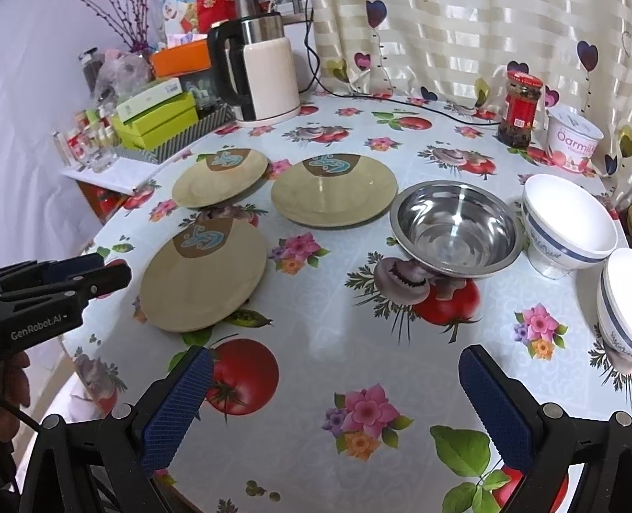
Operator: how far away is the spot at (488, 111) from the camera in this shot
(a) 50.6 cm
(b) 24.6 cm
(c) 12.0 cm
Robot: (a) 50.6 cm
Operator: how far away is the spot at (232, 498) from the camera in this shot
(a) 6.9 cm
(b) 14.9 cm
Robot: (b) 14.9 cm
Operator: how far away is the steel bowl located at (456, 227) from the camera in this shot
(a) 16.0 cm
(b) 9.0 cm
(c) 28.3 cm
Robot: (c) 28.3 cm
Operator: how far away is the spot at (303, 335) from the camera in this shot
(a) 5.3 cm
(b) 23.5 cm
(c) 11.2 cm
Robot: (b) 23.5 cm
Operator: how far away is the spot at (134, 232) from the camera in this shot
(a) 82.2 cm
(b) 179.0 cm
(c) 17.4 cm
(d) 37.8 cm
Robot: (d) 37.8 cm
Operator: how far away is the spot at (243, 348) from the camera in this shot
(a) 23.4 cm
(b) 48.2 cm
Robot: (a) 23.4 cm
